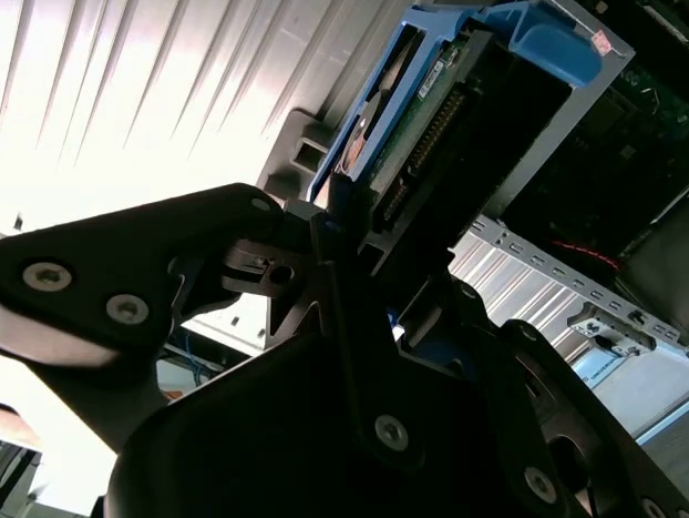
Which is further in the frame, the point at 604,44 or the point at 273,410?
the point at 604,44

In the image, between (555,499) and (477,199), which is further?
(477,199)

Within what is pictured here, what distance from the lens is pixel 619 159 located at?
1.496ft

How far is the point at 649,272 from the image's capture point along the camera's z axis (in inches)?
19.17

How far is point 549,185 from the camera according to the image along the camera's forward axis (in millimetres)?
469

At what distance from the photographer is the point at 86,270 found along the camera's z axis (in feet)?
0.243

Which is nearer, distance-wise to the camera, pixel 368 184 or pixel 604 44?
pixel 368 184

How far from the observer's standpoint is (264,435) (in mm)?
64

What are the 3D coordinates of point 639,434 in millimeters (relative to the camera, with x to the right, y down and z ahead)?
(467, 277, 688)

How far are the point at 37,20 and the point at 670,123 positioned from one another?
62.4 centimetres

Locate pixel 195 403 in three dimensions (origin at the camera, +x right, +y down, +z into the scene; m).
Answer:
(-0.022, 0.021, 0.064)

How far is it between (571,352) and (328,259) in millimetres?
623

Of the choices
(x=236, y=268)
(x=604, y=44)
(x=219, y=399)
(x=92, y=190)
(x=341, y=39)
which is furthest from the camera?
(x=92, y=190)

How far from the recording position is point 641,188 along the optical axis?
1.439ft

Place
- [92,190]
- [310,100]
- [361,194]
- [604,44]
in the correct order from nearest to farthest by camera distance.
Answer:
1. [361,194]
2. [604,44]
3. [310,100]
4. [92,190]

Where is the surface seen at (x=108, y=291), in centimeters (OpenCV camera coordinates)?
(-3.9, 0.5, 7.2)

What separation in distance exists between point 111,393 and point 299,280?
5.5 centimetres

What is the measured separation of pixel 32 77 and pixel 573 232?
59.6 centimetres

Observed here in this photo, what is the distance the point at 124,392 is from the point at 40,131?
1.655ft

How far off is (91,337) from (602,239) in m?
0.499

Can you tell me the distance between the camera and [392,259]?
0.421ft

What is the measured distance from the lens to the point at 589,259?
34.9 centimetres

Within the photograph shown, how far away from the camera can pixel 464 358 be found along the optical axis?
10.0 cm
